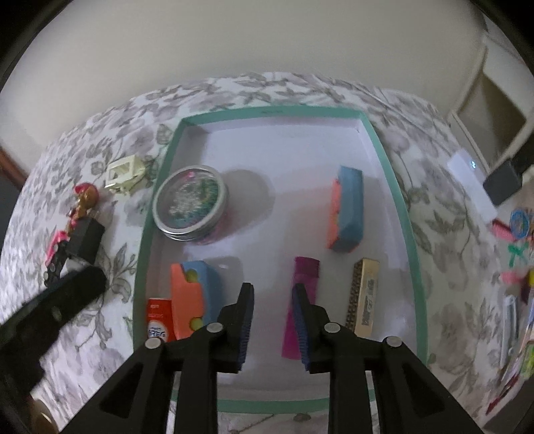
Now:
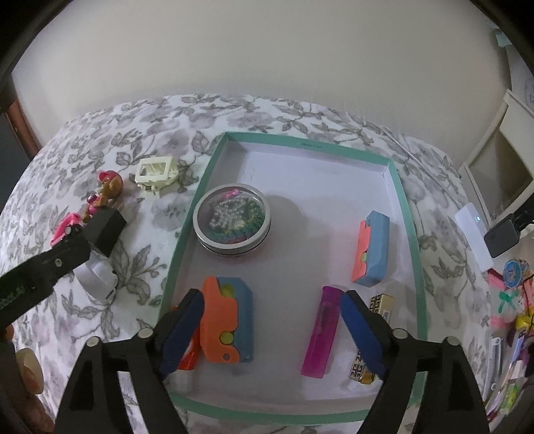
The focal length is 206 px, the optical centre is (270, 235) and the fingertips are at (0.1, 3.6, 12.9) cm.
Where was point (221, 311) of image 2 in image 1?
[188, 298]
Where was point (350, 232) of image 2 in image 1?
[323, 193]
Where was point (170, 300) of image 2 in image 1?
[143, 294]
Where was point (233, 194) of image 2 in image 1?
[190, 177]
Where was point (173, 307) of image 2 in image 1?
[147, 300]
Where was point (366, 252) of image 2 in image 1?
[338, 213]
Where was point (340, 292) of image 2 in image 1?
[314, 261]
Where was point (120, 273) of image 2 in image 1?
[105, 276]
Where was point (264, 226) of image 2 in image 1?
[218, 203]
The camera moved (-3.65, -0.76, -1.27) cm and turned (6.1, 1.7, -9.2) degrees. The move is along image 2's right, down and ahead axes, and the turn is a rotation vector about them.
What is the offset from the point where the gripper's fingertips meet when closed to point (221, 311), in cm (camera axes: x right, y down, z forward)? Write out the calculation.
In image 1: (188, 298)
Lens distortion: too large to triangulate
Estimated depth ≈ 14.6 cm
Right of the camera ≈ -3.8 cm
Down from the camera ≈ 5.8 cm
From the fingertips = (right, down, depth) - fingertips = (-3.8, 5.8, 14.6) - (0.1, 3.6, 12.9) = (-3.9, 2.2, 1.7) cm
Would the fingertips close on that exact spot? no
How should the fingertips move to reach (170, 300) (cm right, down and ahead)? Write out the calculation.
In image 1: (143, 294)
Lens distortion: too large to triangulate
Estimated depth ≈ 14.9 cm
Right of the camera ≈ -8.3 cm
Down from the camera ≈ 5.4 cm
From the fingertips = (right, down, depth) - fingertips = (-8.3, 5.4, 14.9) - (0.1, 3.6, 12.9) = (-8.4, 1.8, 2.0) cm
Would the fingertips close on that exact spot? no
